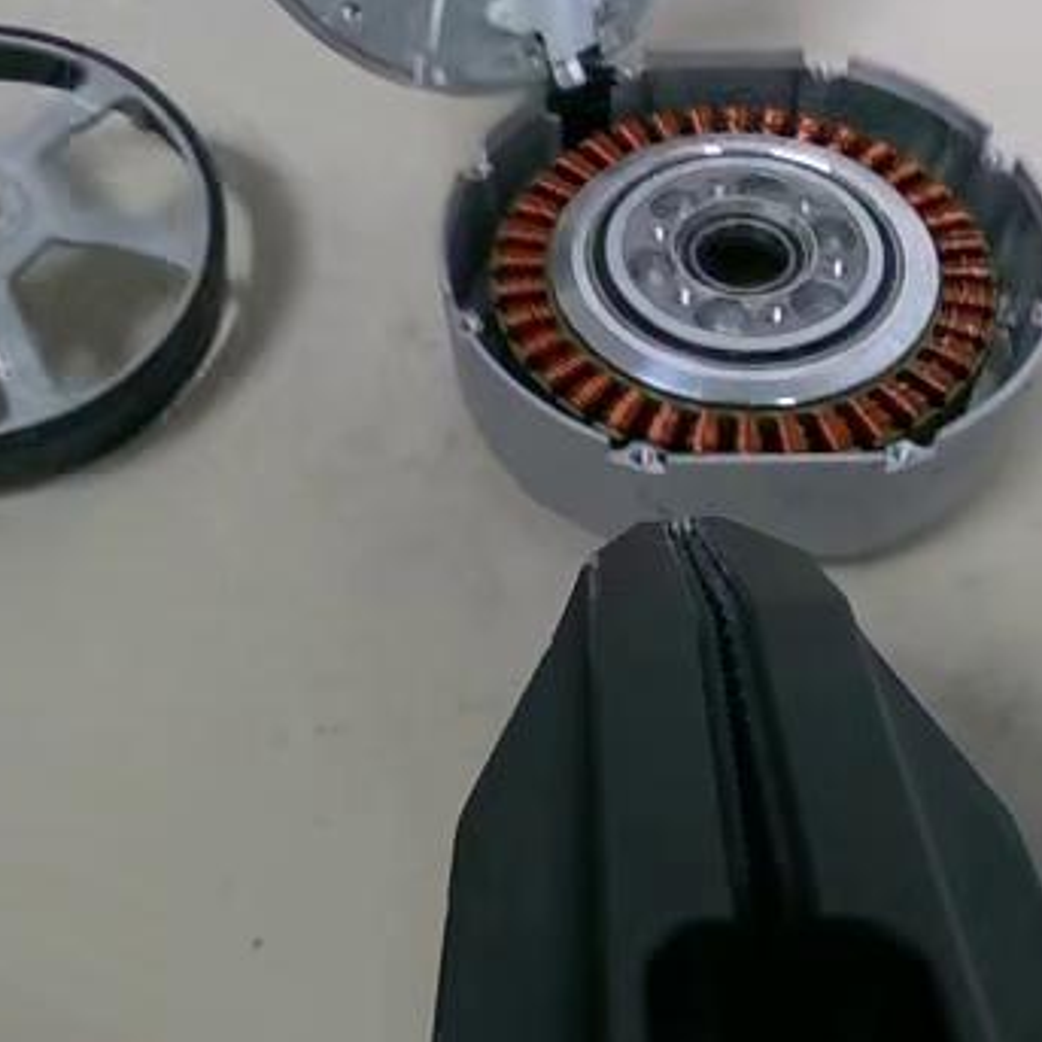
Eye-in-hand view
Which side of the copper-wound spoked rotor is the grey lid on in the image, left or right? Return JSON.
=> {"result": "left"}
In image coordinates, must the grey lid move up or down to reach the copper-wound spoked rotor? Return JSON.
=> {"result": "down"}
Check this for me: is the copper-wound spoked rotor wider than 40 mm? Return JSON.
=> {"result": true}
